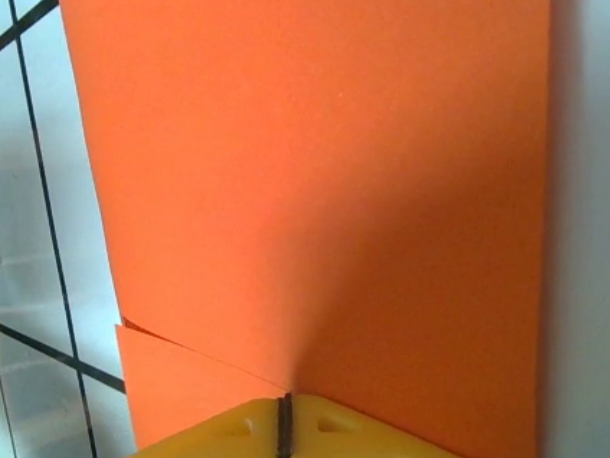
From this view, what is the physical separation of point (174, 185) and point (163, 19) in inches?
1.19

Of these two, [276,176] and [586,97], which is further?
[276,176]

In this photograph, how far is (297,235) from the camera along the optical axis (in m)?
0.087

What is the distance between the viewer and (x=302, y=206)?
0.279 ft

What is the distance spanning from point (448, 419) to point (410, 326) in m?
0.013

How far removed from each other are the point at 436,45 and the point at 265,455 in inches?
2.09

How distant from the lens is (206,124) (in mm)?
97

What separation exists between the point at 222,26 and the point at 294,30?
1.6cm

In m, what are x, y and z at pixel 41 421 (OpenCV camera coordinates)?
(-0.100, 0.073, 0.211)

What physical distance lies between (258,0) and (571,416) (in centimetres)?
6.8

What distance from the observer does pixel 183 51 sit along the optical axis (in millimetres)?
98

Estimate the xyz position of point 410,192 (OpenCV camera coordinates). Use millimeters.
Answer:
(13, -5, 71)

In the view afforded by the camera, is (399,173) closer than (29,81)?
Yes

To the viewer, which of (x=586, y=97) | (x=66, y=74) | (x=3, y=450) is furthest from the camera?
(x=3, y=450)

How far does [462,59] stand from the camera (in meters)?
0.063

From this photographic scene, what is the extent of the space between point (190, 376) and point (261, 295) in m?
0.034

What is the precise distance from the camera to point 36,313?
0.621 feet

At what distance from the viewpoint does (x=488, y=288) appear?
2.63 inches

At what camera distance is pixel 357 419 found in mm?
81

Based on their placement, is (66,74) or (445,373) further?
(66,74)

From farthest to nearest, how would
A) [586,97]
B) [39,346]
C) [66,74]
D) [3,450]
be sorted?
1. [3,450]
2. [39,346]
3. [66,74]
4. [586,97]

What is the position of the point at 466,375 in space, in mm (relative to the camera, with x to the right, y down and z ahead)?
(20, 18, 71)

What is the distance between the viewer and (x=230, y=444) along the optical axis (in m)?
0.074
